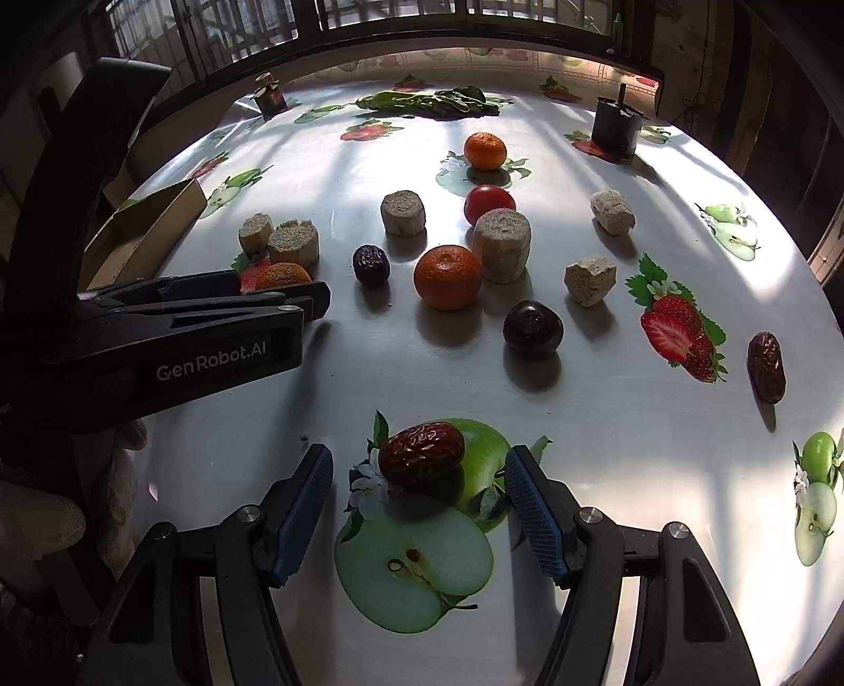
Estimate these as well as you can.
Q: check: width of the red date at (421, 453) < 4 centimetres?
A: yes
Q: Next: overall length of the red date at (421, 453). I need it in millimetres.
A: 32
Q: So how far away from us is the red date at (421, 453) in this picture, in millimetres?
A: 109
